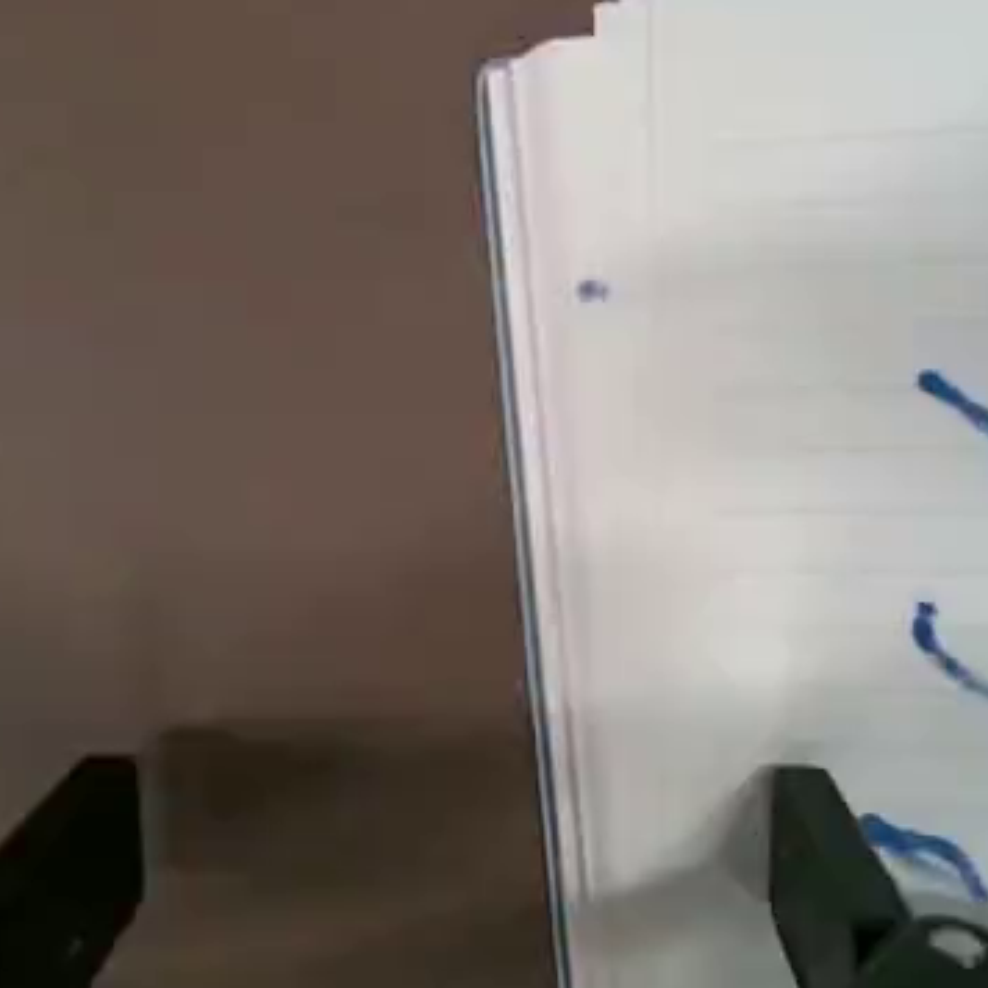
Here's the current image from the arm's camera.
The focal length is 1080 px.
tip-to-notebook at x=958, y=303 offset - 0.065 m to the right / 0.068 m up / 0.010 m back
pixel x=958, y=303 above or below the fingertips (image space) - above
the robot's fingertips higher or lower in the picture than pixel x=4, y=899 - higher
